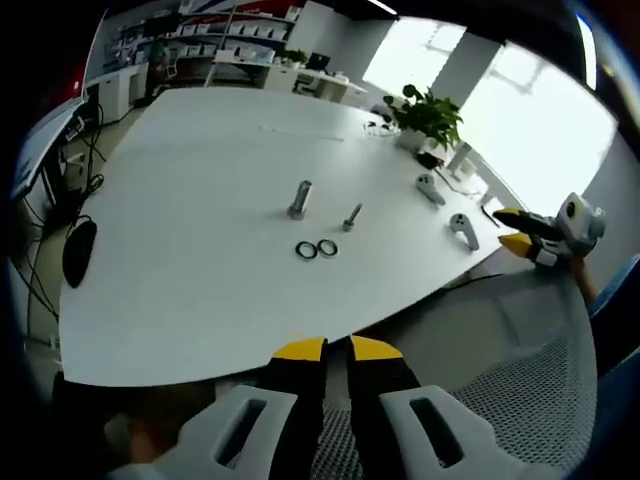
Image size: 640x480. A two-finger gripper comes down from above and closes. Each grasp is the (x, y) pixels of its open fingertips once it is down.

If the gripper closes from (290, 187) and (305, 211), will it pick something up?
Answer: Yes

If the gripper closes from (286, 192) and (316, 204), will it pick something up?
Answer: Yes

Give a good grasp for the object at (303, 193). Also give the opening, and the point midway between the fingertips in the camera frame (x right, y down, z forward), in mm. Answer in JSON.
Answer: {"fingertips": [[289, 195], [312, 203]], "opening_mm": 39, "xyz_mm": [-53, -72, 336]}

